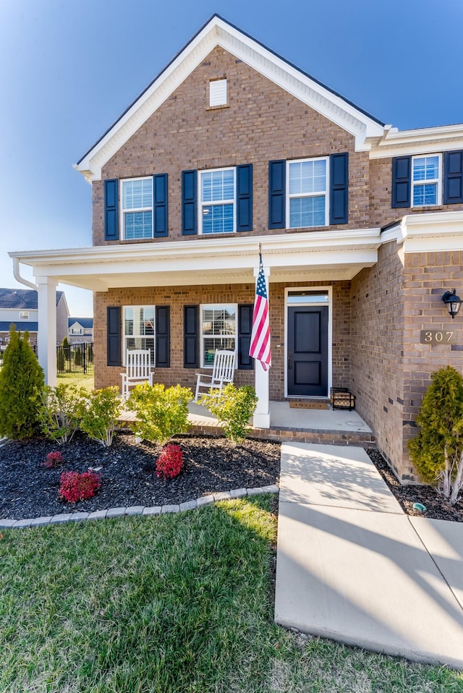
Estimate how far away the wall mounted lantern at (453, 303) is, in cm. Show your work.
Edge pixels: (444, 292), (458, 313)
Actual size ≈ 29.3 cm
Apparent size = √((458 − 444)² + (313 − 292)²) = 25 px
Focal length ≈ 300 px
Distance from the camera = focal length × actual size ÷ apparent size = 300 × 29.3 ÷ 25 = 351.6 cm
